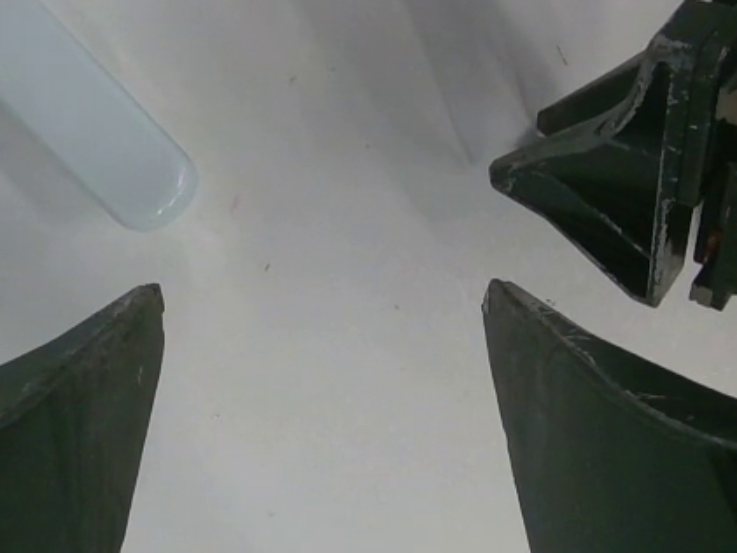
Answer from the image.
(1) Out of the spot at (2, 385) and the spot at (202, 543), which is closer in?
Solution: The spot at (2, 385)
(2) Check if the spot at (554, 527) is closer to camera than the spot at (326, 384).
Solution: Yes
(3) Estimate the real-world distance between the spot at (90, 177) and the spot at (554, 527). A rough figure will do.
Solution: 0.16 metres
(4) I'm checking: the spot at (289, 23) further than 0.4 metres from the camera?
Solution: No
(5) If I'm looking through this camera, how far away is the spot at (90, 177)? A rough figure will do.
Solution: 0.20 metres
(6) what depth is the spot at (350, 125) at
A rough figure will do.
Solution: 0.27 metres
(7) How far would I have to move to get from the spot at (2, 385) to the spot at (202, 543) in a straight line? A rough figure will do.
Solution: 0.20 metres
